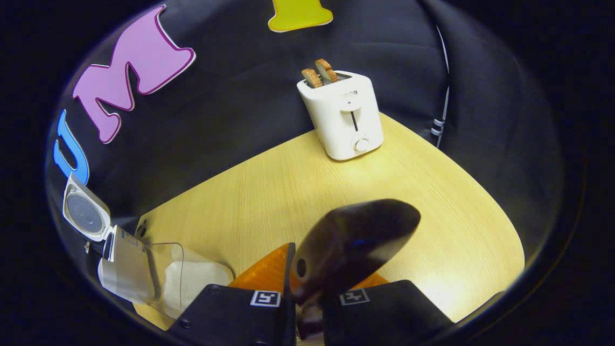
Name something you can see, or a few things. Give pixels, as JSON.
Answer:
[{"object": "wooden spoon", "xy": [349, 248]}]

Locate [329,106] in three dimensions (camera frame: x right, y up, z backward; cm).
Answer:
(3.7, 12.3, -26.2)

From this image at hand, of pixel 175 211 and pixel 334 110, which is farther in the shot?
pixel 175 211

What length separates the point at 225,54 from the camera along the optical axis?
24.9 centimetres

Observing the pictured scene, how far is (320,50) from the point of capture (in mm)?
331

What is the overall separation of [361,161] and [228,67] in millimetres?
365

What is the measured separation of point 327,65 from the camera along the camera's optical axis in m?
0.30

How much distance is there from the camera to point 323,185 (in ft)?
1.08

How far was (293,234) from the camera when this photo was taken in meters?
0.27

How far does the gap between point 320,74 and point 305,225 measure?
1.201 ft

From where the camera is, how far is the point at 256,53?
28.1 cm

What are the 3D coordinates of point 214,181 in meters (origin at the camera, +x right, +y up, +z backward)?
(-0.290, -0.032, -0.485)

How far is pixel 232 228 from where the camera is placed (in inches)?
12.77

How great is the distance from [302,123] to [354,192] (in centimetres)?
29.3

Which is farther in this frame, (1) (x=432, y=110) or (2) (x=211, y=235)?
(1) (x=432, y=110)

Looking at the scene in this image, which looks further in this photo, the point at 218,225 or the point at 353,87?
the point at 218,225

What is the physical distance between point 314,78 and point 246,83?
0.529 feet

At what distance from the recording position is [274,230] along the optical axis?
288 millimetres
